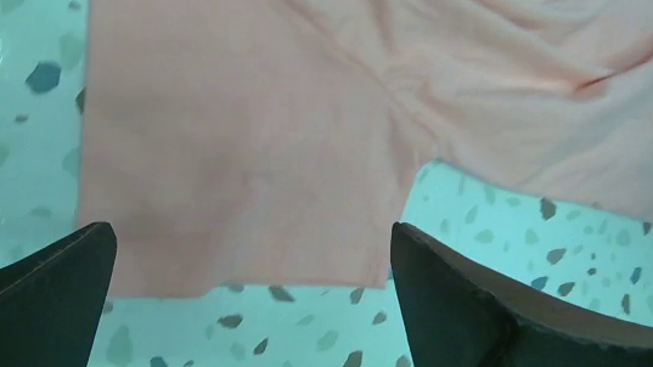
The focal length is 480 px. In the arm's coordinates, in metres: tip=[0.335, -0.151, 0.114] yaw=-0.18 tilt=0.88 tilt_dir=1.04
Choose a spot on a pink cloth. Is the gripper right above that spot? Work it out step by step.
Pink cloth: at (315, 28)
Going straight down, the gripper lands at: (182, 197)
Gap right in the picture ≈ 0.072 m
Gap up in the picture ≈ 0.090 m
Picture right, in the arm's axes = (cos(yaw), sin(yaw)) = (cos(-0.18), sin(-0.18)) = (0.984, -0.179)
Picture up, in the arm's axes = (-sin(yaw), cos(yaw)) = (0.179, 0.984)
Move = gap right × picture right + gap up × picture up = 0.072 × (0.984, -0.179) + 0.090 × (0.179, 0.984) = (0.087, 0.076) m
Target = tip + move = (0.335, -0.151) + (0.087, 0.076) = (0.422, -0.075) m
Length of the move = √(0.087² + 0.076²) = 0.116 m
Lined up (within 0.02 m)? 0.116 ≥ 0.02, so no
